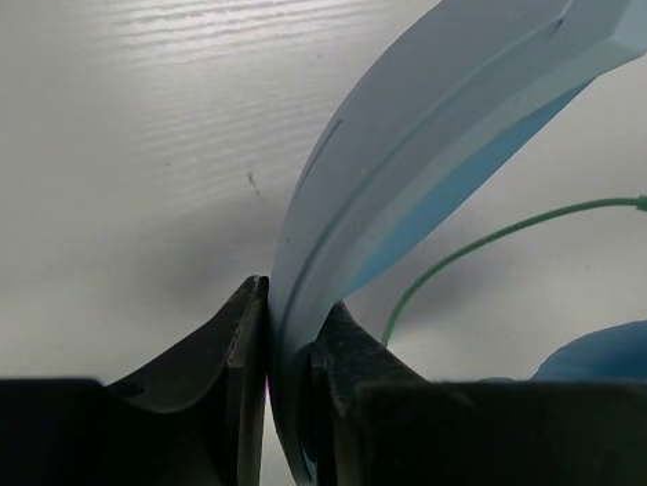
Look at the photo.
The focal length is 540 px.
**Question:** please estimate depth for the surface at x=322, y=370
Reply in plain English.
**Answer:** The surface at x=322, y=370 sits 8.4 cm from the camera.

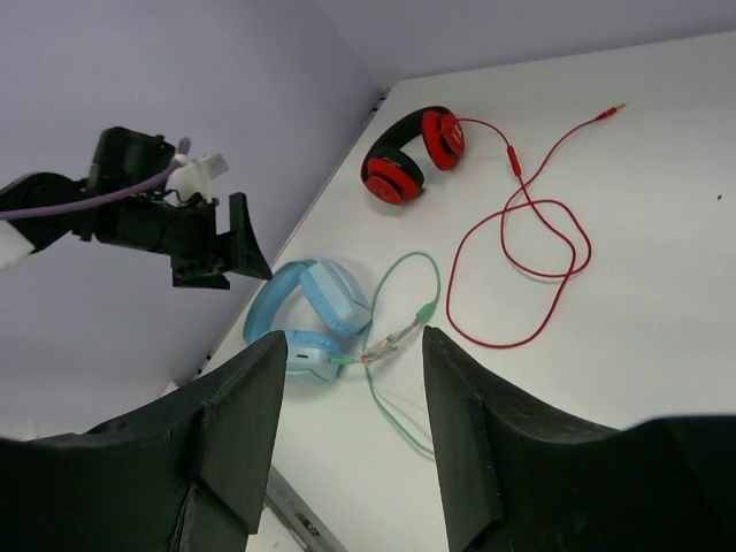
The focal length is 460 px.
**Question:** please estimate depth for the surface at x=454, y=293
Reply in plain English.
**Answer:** The surface at x=454, y=293 sits 54.7 cm from the camera.

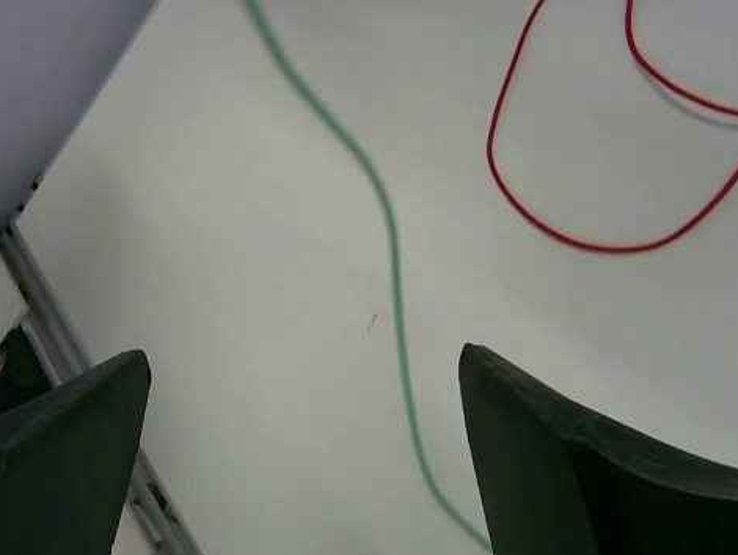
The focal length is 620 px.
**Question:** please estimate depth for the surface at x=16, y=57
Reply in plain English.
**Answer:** The surface at x=16, y=57 sits 60.3 cm from the camera.

